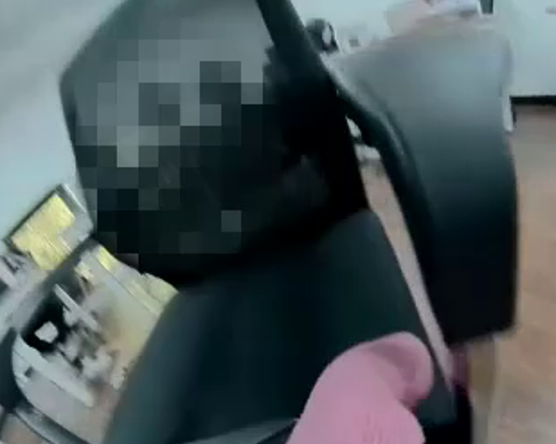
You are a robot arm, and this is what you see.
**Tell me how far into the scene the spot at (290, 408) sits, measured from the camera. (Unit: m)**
about 0.207 m

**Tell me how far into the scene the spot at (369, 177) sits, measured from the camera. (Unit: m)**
about 1.896 m

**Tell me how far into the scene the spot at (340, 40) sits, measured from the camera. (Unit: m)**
about 1.591 m

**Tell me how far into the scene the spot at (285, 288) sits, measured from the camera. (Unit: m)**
about 0.366 m

